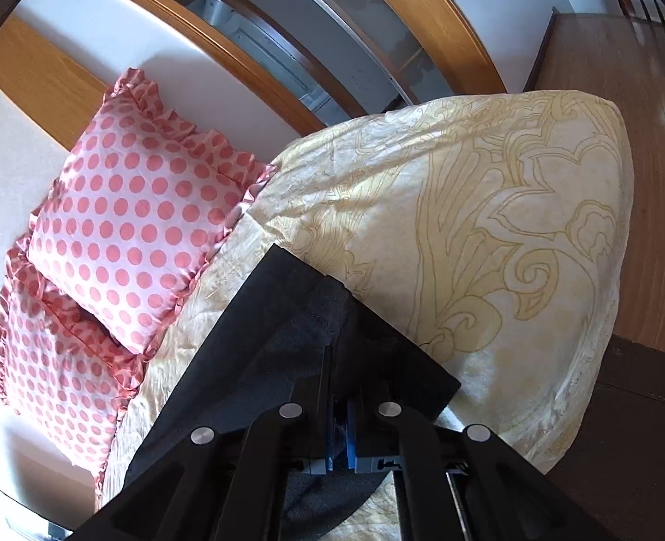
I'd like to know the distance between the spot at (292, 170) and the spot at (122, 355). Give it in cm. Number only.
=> 49.1
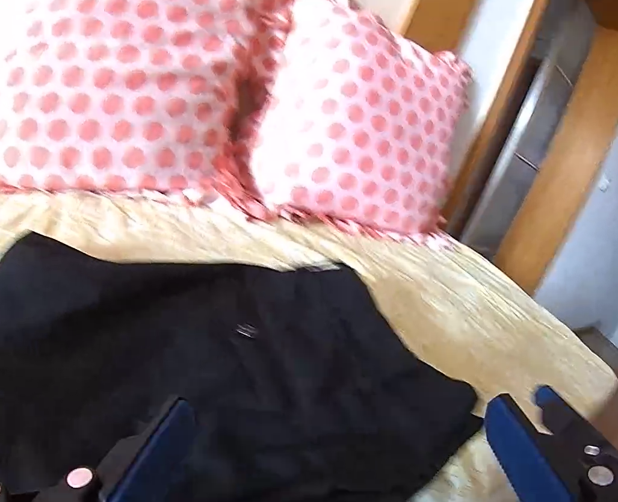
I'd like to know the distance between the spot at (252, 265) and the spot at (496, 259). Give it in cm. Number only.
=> 174.7
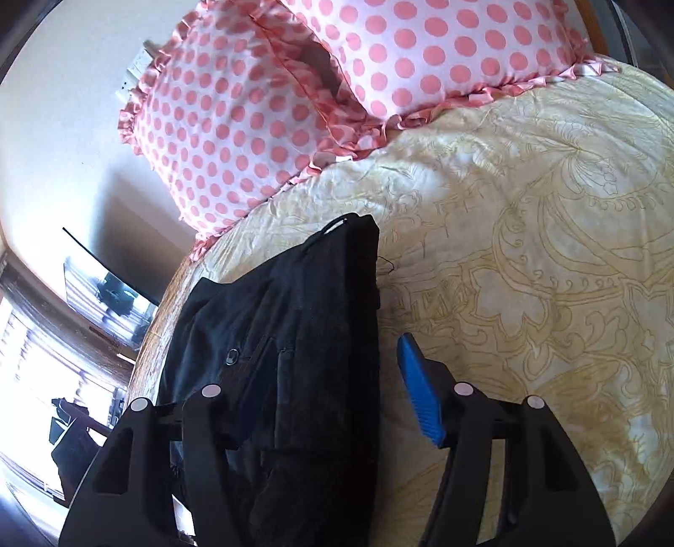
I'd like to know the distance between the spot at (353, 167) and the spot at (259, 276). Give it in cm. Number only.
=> 18.9
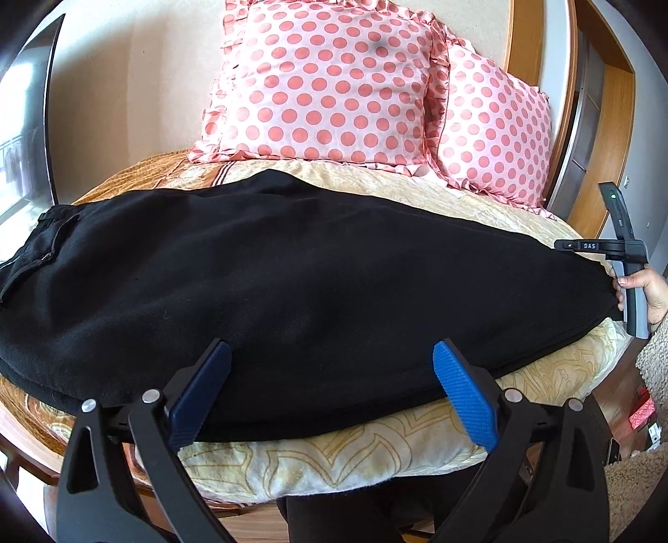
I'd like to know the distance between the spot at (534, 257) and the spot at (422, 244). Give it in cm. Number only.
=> 15.2
